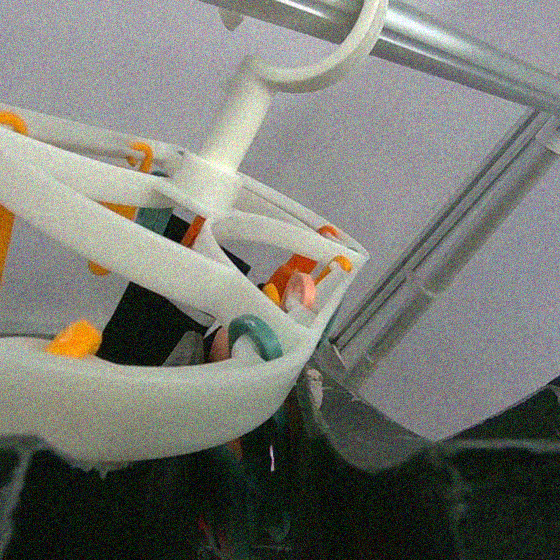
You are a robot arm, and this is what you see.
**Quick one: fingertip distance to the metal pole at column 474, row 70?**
16.8 centimeters

